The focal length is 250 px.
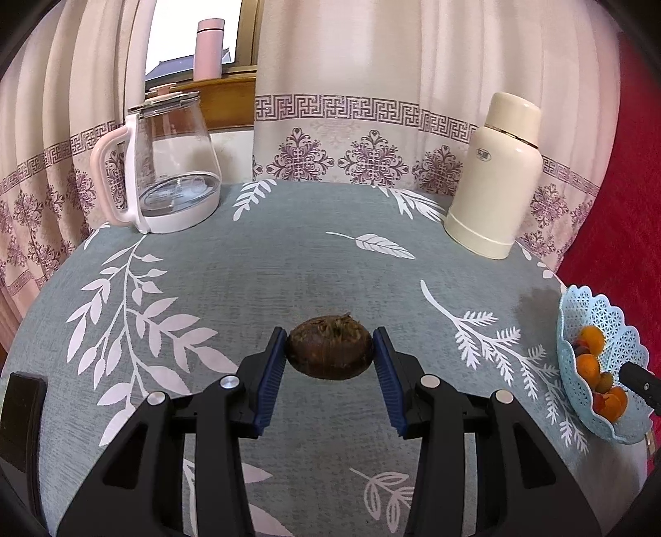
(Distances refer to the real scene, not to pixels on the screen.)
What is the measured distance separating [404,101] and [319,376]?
500mm

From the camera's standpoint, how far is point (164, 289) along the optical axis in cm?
21.6

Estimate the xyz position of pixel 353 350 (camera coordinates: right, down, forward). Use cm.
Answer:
(1.1, 3.4, 10.6)

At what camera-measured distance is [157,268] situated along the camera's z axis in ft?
0.781

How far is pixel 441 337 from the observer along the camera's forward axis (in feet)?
0.671

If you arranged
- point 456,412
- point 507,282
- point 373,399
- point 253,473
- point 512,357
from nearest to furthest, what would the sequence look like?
point 456,412, point 253,473, point 373,399, point 512,357, point 507,282

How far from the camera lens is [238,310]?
21.0cm

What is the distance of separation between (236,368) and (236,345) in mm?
20

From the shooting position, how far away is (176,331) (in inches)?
7.20

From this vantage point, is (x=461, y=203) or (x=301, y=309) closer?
(x=301, y=309)

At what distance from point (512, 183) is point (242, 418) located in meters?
0.378

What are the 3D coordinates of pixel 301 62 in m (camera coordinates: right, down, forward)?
(-0.048, -0.380, 0.347)

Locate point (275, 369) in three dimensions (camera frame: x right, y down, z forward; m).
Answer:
(-0.021, 0.040, 0.096)

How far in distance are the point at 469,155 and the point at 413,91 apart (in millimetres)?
202

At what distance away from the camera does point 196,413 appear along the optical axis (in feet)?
0.211

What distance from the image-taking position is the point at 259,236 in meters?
0.302

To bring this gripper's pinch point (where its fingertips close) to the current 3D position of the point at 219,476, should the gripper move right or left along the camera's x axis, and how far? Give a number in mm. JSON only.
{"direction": "left", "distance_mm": 24}

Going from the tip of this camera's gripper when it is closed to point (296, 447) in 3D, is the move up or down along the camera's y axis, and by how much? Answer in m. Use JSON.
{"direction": "down", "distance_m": 0.074}

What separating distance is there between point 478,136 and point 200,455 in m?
0.409

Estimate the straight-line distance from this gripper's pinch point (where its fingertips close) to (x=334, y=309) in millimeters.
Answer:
91

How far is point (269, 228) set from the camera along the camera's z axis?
0.319 metres

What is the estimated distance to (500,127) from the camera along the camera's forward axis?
0.245 metres

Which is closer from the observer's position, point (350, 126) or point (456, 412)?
point (456, 412)

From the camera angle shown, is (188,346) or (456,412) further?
(188,346)

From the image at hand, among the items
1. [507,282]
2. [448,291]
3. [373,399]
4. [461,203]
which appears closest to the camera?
[373,399]

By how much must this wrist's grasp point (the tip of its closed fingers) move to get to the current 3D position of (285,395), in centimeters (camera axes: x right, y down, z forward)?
(-2.9, 5.0, 2.7)

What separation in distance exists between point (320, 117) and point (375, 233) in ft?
0.923
